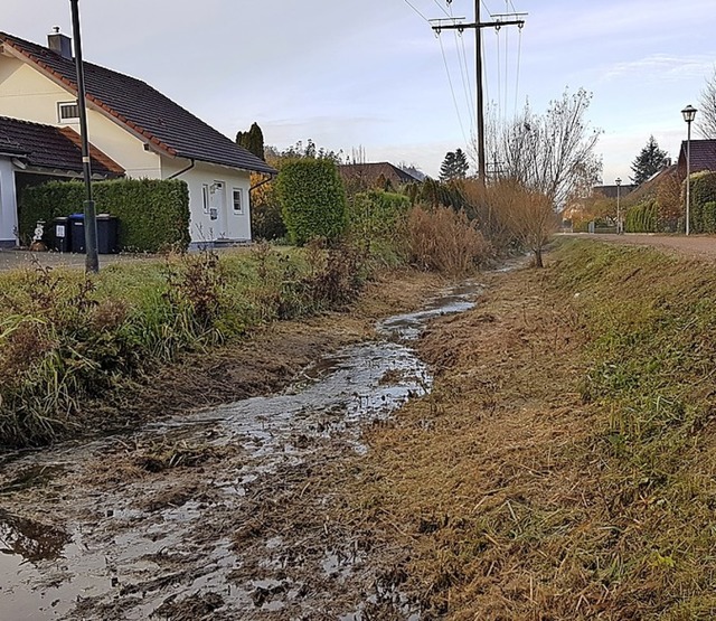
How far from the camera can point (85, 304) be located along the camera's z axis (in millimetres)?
7891

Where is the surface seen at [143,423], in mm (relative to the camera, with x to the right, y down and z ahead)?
(-2136, 1127, 7055)

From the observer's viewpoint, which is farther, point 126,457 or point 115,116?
point 115,116

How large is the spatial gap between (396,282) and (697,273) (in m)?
10.1

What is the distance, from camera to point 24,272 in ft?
30.1

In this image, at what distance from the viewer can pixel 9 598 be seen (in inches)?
148

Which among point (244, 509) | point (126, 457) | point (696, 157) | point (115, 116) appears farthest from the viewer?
point (696, 157)

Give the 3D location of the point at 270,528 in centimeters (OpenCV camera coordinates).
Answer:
(-55, 136, 442)

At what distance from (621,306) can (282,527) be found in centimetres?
629

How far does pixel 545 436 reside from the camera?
5105mm

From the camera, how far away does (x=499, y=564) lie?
361cm

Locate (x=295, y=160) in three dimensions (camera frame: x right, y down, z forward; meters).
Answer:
(-1.60, -3.87, 18.27)

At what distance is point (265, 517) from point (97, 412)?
128 inches

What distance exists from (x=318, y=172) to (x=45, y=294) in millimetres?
11021

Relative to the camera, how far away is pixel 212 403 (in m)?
7.82

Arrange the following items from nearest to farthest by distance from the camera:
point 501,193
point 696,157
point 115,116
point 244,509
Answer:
point 244,509, point 115,116, point 501,193, point 696,157

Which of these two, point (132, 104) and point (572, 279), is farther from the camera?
point (132, 104)

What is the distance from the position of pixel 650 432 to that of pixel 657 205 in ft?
130

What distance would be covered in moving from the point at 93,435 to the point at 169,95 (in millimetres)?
26121

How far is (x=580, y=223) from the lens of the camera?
68.8 metres

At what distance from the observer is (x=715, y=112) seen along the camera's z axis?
31.4 m

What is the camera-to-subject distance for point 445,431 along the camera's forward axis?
237 inches

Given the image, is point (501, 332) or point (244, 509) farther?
point (501, 332)
